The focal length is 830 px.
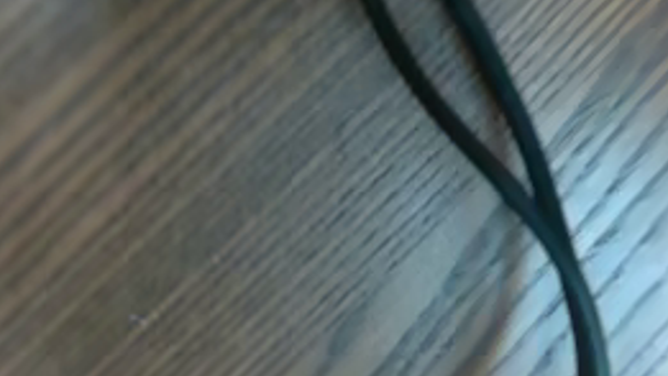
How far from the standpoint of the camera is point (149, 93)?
161 mm

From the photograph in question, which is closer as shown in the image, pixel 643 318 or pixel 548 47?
pixel 548 47

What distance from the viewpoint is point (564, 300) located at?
0.19 m

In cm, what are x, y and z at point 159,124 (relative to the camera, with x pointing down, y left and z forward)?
(-1.2, 3.2, 16.4)

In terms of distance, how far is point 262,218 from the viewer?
0.17 metres

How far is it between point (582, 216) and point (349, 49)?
6.5cm

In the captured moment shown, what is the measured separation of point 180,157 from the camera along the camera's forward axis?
167 millimetres

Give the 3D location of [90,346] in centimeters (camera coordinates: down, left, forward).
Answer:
(3.2, 4.9, 18.1)

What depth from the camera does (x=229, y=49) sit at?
159 mm

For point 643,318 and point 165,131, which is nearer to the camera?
point 165,131

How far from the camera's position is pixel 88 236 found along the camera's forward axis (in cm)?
17.1

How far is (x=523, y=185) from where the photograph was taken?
176 mm

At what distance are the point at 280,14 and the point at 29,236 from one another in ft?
0.21

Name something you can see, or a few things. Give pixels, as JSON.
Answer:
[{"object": "tangled cables", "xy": [564, 254]}]

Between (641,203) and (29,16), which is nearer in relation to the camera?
(29,16)

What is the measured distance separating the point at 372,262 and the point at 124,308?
51 mm

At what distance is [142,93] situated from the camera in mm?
161

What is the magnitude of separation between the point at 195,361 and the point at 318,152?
5.4cm
